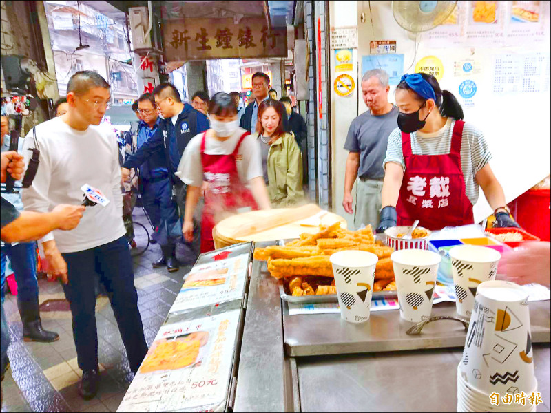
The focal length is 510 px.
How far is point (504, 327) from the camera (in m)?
2.001
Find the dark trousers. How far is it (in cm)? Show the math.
Location: (117, 294)
Opposite edges: (96, 246), (132, 370)
Size in the image = √((132 − 96)² + (370 − 246)²) = 129 px
Actual size ≈ 70.0 cm
Depth = focal length × actual size / size in the image = 510 × 70.0 / 129 = 276.7 cm
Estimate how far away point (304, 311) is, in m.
2.765
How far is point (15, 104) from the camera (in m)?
2.055
